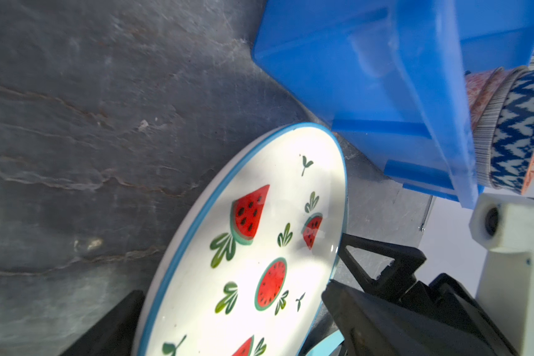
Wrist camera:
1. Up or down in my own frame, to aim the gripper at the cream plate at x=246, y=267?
down
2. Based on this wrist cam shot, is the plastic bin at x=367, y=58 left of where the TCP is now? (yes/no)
No.
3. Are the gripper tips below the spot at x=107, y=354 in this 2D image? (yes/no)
No.
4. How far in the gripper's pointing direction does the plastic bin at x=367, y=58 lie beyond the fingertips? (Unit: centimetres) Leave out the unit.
4.3
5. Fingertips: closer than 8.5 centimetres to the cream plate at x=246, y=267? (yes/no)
Yes.
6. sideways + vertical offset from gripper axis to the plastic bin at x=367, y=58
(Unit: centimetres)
5.7 right and 9.2 up
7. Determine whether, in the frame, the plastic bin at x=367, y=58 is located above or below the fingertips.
Above.
